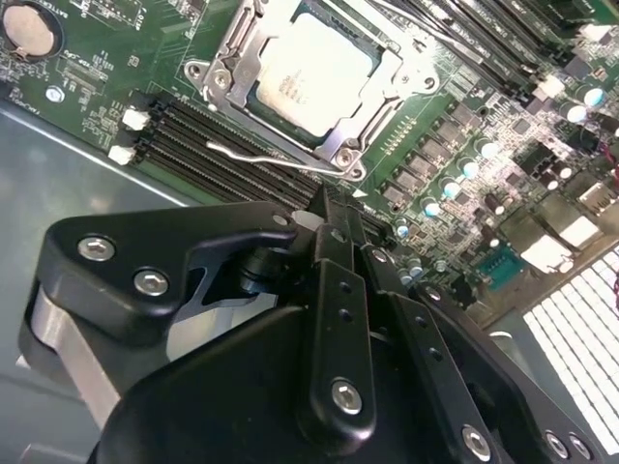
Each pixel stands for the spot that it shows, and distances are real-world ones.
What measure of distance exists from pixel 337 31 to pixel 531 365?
0.187 metres

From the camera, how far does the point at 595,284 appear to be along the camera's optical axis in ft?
0.610

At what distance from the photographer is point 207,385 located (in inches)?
2.40

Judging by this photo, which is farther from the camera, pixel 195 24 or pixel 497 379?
pixel 195 24

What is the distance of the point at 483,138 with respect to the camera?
0.193 m

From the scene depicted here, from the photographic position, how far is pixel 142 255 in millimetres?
75

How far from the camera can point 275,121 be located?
0.610 ft

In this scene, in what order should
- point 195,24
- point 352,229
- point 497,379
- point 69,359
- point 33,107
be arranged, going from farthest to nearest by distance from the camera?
1. point 33,107
2. point 195,24
3. point 352,229
4. point 497,379
5. point 69,359

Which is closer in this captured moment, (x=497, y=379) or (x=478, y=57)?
(x=497, y=379)

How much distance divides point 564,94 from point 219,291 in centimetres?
18.4

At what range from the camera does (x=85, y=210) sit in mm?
205

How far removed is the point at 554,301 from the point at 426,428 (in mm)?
171

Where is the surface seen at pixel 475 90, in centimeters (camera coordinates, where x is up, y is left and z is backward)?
(6.6, -7.9, -18.0)

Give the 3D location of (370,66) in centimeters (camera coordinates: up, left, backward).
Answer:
(7.2, -2.8, -16.9)

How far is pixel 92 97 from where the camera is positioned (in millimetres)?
183

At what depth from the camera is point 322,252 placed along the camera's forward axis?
107 millimetres

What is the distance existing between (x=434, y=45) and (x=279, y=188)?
0.330ft

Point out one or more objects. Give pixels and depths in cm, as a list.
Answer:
- single cpu cover [383,92]: 17.9 cm
